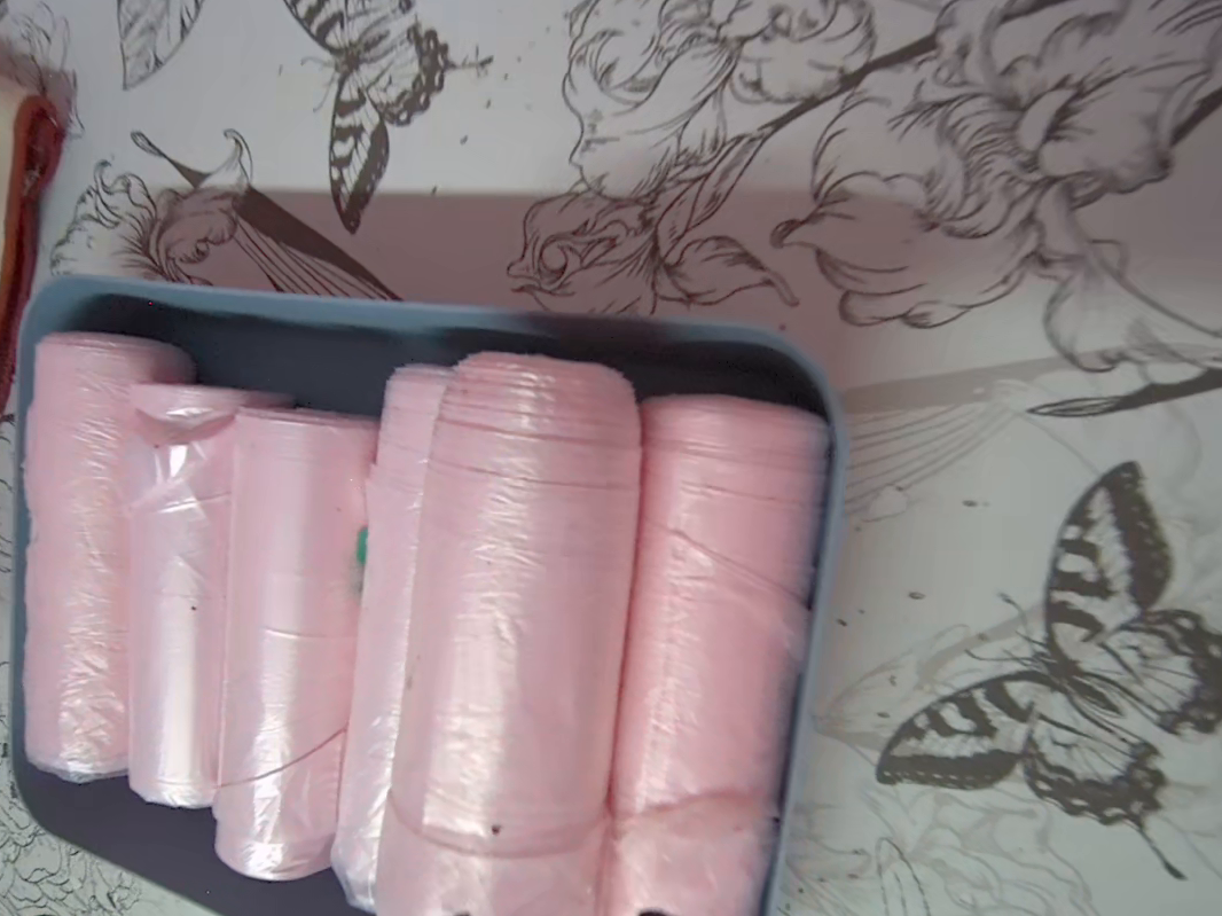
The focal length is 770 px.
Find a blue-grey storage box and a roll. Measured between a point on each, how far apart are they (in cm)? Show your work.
Blue-grey storage box: at (321, 352), depth ≈ 26.1 cm
Roll: at (92, 366), depth ≈ 24.5 cm
Offset in the image plane ≈ 6.8 cm
Depth offset = 26.1 − 24.5 = 1.6 cm
Straight-line distance = √(offset in the image plane² + depth offset²) = √(6.8² + 1.6²) = 7.0 cm
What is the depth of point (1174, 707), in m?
0.177
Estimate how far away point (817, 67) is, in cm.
19.7
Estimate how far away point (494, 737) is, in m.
0.163
